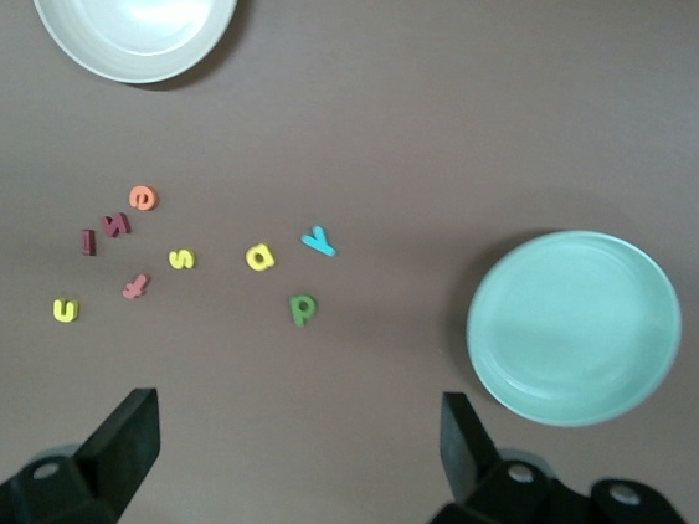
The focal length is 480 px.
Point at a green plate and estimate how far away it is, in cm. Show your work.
Pixel: (574, 318)
Endpoints: (468, 328), (679, 328)
Size in the image = 679 - 468 = 211 px
Physical size ~ 19.6 cm
Distance from the camera = focal length * physical size / size in the image = 480 * 19.6 / 211 = 44.6 cm
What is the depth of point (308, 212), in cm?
48.7
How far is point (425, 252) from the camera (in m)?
0.484
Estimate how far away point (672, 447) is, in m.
0.493
